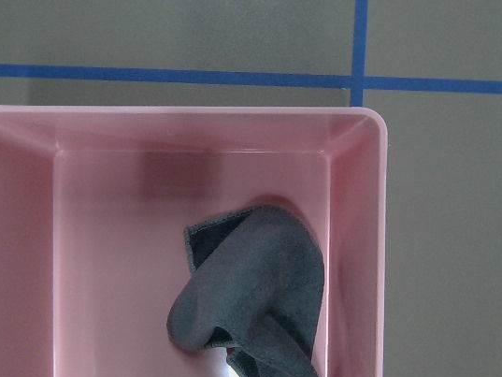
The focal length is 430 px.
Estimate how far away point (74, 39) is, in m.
0.351
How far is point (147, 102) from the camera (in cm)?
35.2
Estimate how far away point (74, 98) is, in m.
0.352
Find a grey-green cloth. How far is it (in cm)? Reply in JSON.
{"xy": [250, 299], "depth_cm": 28.4}
